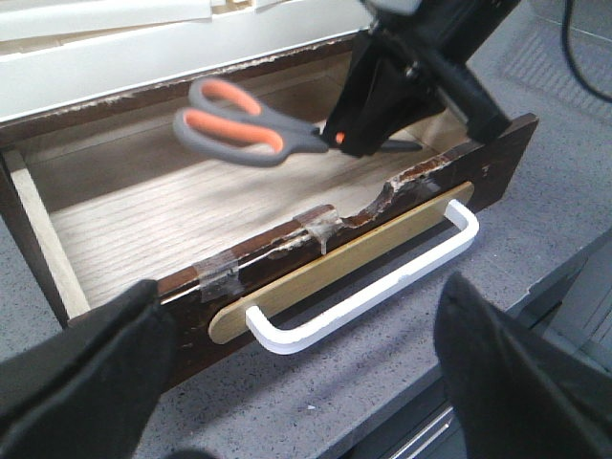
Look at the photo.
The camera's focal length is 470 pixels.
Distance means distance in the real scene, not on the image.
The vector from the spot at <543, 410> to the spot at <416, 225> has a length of 23.3 centimetres.
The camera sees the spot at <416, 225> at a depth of 30.1 centimetres.
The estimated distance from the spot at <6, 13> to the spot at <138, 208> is 14.8 centimetres.
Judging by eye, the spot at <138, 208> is 34.6 centimetres from the camera.
